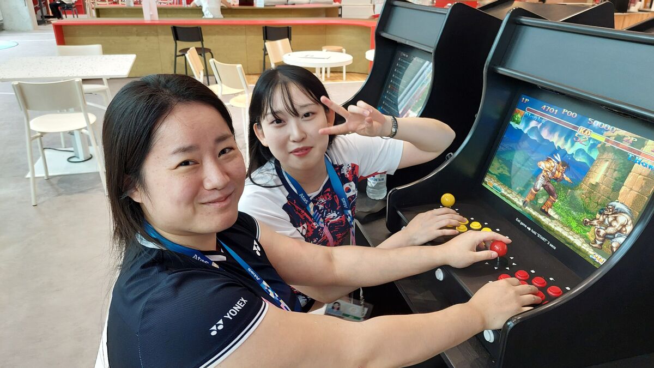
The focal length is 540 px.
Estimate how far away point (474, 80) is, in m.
1.210
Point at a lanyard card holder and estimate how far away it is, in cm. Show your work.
Location: (349, 309)
Edges: (326, 308), (371, 311)
Apparent span = √((371 - 326)² + (311 - 308)²) = 45 px
Actual span ≈ 9.3 cm
Distance = focal length × actual span / apparent span = 540 × 9.3 / 45 = 111.6 cm
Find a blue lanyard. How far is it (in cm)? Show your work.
Location: (210, 263)
Edges: (145, 227), (289, 308)
Apparent span = √((289 - 145)² + (308 - 227)²) = 165 px
Actual span ≈ 22.3 cm
Distance = focal length × actual span / apparent span = 540 × 22.3 / 165 = 73.0 cm
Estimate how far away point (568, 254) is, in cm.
86.7
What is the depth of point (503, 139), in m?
1.040
